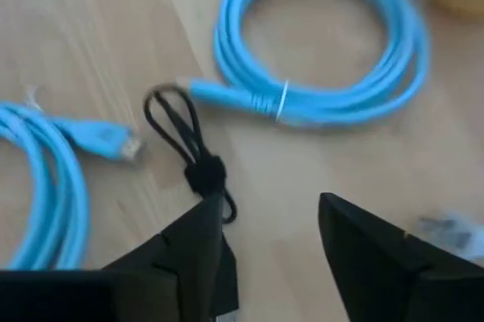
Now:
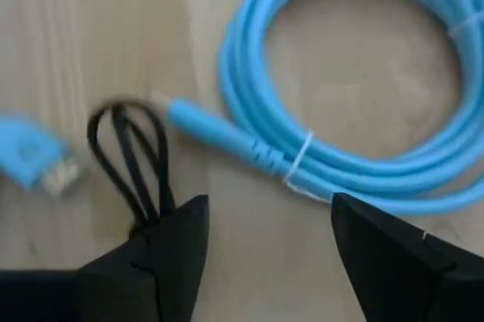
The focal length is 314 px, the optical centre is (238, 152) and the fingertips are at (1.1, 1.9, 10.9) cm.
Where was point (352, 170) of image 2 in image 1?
[321, 99]
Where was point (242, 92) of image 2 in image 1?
[234, 66]
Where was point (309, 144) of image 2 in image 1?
[287, 90]
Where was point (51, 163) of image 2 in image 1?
[124, 140]
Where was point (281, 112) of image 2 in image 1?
[265, 74]
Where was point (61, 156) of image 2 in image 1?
[128, 135]
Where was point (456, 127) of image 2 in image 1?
[385, 59]
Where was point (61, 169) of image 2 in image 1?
[130, 142]
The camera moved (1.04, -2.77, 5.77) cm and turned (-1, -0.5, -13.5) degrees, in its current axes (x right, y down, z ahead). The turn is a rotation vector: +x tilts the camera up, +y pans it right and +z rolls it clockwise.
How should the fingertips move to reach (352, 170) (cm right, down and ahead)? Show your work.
In image 1: (321, 99)
Lens distortion: small
Without the rotation = (321, 99) rotated by (1, 0.5, 13.5) degrees = (335, 115)
Shift in y = 115 − 170 = -55 px
Pixels from centre = 115 − 152 = -37 px
Depth = (focal length × move down − pixels from centre × move ahead) ÷ shift = (314 × (-2.77) − (-37) × 5.77) ÷ (-55) = (-869.78 − (-213.49)) ÷ (-55) = -656.29 ÷ (-55) = 11.9 cm
Right of the camera = (x − centre x) × depth ÷ focal length = (352 − 238) × 11.9 ÷ 314 = 4.3 cm
Down from the camera = (y − centre y) × depth ÷ focal length = (170 − 152) × 11.9 ÷ 314 = 0.7 cm
Offset = (right, down, depth) − fingertips = (4.3, 0.7, 11.9) − (1.1, 1.9, 10.9) = (3.2, -1.2, 1.0) cm
Between the fingers? maybe
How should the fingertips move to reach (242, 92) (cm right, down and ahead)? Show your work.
In image 1: (234, 66)
Lens distortion: small
Without the rotation = (234, 66) rotated by (1, 0.5, 13.5) degrees = (258, 62)
Shift in y = 62 − 92 = -30 px
Pixels from centre = 62 − 152 = -90 px
Depth = (focal length × move down − pixels from centre × move ahead) ÷ shift = (314 × (-2.77) − (-90) × 5.77) ÷ (-30) = (-869.78 − (-519.3)) ÷ (-30) = -350.48 ÷ (-30) = 11.7 cm
Right of the camera = (x − centre x) × depth ÷ focal length = (242 − 238) × 11.7 ÷ 314 = 0.1 cm
Down from the camera = (y − centre y) × depth ÷ focal length = (92 − 152) × 11.7 ÷ 314 = -2.2 cm
Offset = (right, down, depth) − fingertips = (0.1, -2.2, 11.7) − (1.1, 1.9, 10.9) = (-1.0, -4.1, 0.8) cm
Between the fingers? no
